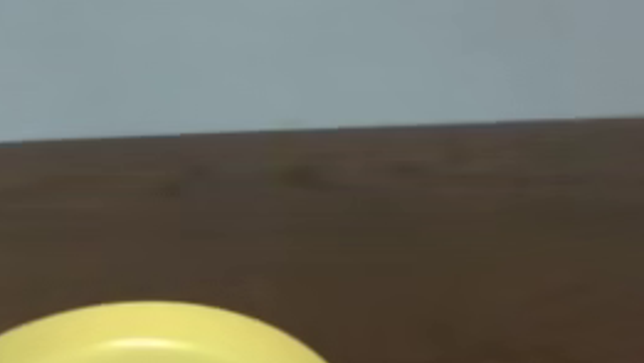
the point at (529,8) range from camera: 24.8 in.
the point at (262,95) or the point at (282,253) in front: The point at (282,253).
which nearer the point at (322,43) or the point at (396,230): The point at (396,230).
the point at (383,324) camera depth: 16.2 in.
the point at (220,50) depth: 23.4 in.
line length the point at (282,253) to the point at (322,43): 8.0 in.
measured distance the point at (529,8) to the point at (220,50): 8.9 in.
